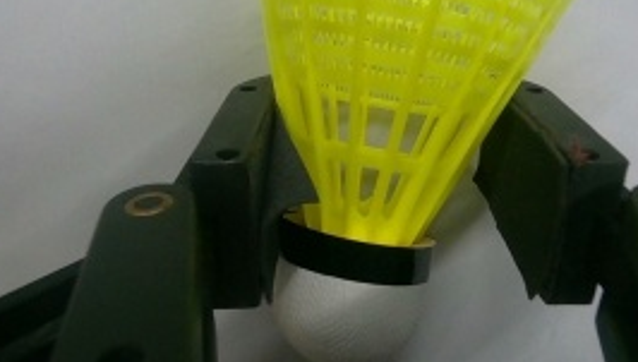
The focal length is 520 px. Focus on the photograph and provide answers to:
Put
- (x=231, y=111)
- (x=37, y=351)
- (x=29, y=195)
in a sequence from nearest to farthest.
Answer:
(x=37, y=351) → (x=231, y=111) → (x=29, y=195)

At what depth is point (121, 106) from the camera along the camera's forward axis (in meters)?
0.112

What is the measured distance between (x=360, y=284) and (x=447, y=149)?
2.5 cm

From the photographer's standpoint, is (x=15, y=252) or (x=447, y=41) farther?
(x=15, y=252)

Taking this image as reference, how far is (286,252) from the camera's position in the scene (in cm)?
8.6

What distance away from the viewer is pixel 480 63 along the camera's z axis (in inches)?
2.99

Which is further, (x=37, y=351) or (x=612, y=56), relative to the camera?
(x=612, y=56)

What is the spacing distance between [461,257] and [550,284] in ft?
0.097

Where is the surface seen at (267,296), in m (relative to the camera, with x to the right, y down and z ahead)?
(-0.008, 0.018, 0.082)

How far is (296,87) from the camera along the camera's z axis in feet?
0.273

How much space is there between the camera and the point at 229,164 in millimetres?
72

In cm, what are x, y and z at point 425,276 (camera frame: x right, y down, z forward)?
(1.8, 1.6, 8.6)

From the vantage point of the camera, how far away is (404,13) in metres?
0.074

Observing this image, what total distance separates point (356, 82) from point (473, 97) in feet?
0.060

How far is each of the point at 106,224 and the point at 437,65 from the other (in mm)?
51

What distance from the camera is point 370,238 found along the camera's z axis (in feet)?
0.273

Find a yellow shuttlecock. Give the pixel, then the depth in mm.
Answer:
(416, 8), 73 mm

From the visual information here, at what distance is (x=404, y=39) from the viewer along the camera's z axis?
0.247 ft
